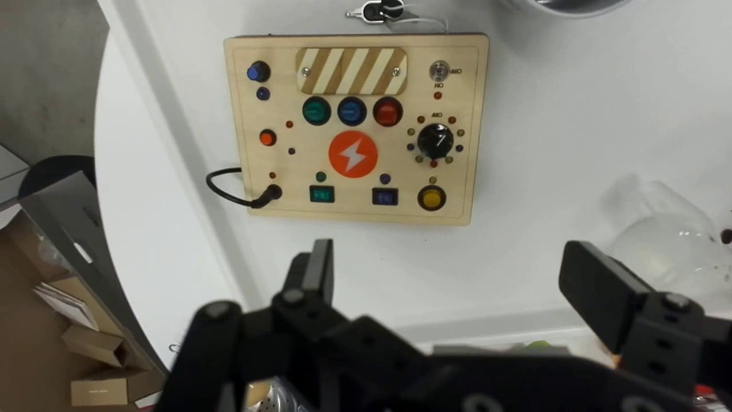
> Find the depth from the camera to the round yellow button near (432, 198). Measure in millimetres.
Somewhere near 340 millimetres.
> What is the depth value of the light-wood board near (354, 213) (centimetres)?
Approximately 35.9 centimetres.
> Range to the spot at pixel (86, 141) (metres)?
Its depth is about 1.363 metres.
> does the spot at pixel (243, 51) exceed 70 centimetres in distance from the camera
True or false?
false
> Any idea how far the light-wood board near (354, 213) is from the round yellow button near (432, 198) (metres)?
About 0.067 metres, straight-line.
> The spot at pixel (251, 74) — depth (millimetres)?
About 306 millimetres.
